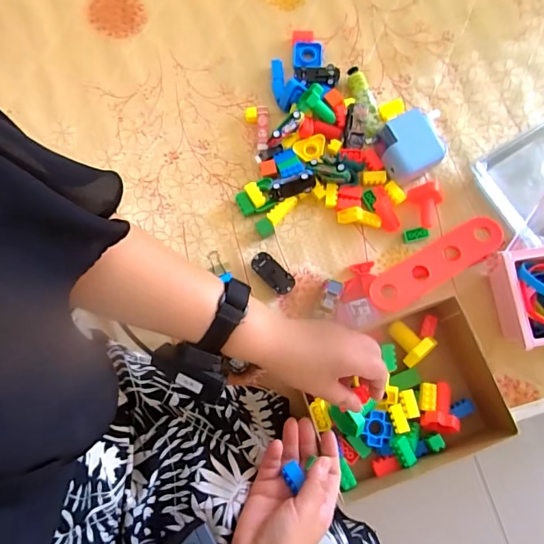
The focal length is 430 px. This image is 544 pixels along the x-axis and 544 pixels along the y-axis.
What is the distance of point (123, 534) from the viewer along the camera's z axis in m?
0.387

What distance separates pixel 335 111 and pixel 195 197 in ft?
0.774

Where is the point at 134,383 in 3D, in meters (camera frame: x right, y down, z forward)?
(-0.141, 0.115, 0.447)

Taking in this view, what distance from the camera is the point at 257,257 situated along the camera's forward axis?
0.583 metres

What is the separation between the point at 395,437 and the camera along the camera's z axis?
500 millimetres

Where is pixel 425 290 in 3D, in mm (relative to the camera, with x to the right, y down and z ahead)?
(206, 24, 581)

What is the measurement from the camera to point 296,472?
0.422m

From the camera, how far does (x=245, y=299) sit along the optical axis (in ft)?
1.270

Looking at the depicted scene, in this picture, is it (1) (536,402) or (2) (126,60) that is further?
(2) (126,60)

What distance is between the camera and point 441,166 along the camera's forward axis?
0.620 metres

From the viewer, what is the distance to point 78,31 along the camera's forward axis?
664 mm

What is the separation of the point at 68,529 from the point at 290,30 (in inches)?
27.13

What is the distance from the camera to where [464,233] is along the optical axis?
59.3 centimetres

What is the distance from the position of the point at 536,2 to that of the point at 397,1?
213mm

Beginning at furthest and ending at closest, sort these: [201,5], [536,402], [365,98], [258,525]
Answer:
1. [201,5]
2. [365,98]
3. [536,402]
4. [258,525]

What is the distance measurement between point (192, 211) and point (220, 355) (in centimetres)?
28.9

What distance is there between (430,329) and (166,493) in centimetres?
36.1

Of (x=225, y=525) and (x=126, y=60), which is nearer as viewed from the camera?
(x=225, y=525)

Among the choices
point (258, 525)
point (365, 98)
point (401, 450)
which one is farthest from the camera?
point (365, 98)

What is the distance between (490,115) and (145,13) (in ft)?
1.801

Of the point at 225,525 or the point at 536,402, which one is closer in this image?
the point at 225,525

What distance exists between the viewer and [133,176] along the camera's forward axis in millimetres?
621

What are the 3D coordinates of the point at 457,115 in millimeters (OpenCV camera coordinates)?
(274, -230, 639)
